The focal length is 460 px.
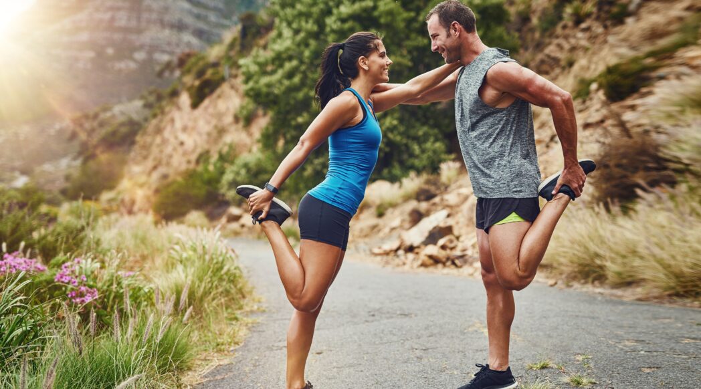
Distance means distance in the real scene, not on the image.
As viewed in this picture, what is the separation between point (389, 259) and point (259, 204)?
744 centimetres

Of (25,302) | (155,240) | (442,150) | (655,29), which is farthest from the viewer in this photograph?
(442,150)

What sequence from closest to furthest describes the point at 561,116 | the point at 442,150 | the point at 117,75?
the point at 561,116 → the point at 442,150 → the point at 117,75

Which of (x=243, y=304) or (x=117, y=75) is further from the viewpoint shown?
(x=117, y=75)

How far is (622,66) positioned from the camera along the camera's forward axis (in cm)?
955

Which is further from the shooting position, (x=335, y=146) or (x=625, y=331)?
(x=625, y=331)

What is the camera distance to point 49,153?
59.5 meters

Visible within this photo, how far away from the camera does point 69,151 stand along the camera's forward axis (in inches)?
2287

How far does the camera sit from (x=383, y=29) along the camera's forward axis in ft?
44.8

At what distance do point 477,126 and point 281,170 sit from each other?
1.13 meters

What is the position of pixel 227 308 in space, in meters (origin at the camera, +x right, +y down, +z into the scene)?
(-1.40, 1.30, 5.26)

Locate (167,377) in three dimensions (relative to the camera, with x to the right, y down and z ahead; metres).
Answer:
(-1.23, 1.23, 3.10)

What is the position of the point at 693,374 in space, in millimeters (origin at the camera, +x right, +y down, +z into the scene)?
(2094, 1099, 2803)

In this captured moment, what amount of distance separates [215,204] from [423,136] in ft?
36.1

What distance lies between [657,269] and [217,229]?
5.07m

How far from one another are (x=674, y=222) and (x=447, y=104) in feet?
32.2

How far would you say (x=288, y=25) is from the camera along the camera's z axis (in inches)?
663

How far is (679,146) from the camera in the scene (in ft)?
19.6

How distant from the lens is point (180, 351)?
10.9 feet

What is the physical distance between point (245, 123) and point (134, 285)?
1742 centimetres

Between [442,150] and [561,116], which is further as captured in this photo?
[442,150]

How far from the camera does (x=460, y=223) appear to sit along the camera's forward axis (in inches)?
388

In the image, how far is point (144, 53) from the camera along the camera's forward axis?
76562mm
